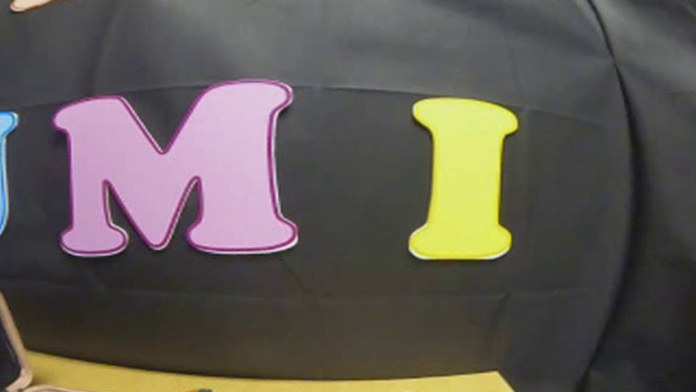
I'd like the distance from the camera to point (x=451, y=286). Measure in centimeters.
around 59 cm

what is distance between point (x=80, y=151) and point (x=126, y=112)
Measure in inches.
around 4 in

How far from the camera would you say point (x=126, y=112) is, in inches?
around 19 in

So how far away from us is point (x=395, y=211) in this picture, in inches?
around 22 in

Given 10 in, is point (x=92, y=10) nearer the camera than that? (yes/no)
no

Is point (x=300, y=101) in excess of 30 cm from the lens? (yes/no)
yes

